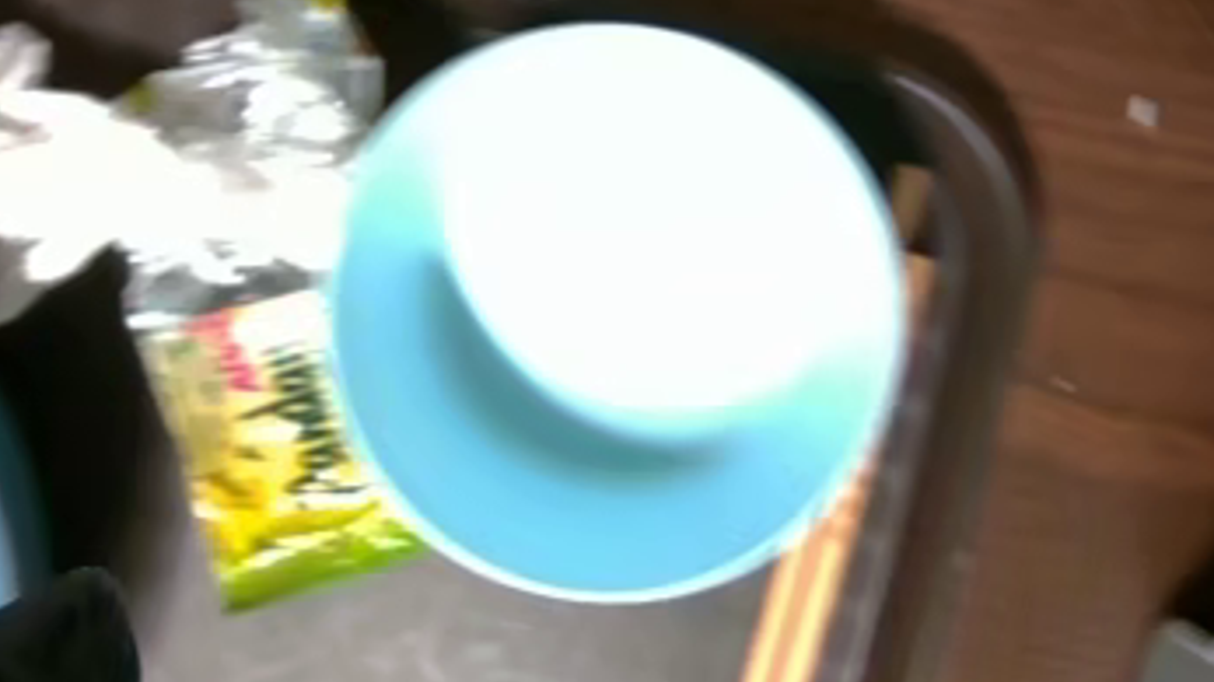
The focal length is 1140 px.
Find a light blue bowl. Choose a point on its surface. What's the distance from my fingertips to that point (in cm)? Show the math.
Where the fingertips would meet: pixel (655, 664), depth ~ 9.5 cm
Light blue bowl: pixel (603, 508), depth ~ 26.1 cm
Ahead = object depth - fingertip depth = 26.1 - 9.5 = 16.6 cm
Right of the fingertips ~ -1.2 cm
Down from the fingertips ~ 2.5 cm
Total distance = sqrt(ahead**2 + right**2 + down**2) = sqrt(16.6**2 + (-1.2)**2 + 2.5**2) = 16.8 cm
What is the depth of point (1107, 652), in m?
0.284
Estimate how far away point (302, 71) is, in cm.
23.7
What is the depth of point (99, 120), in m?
0.258
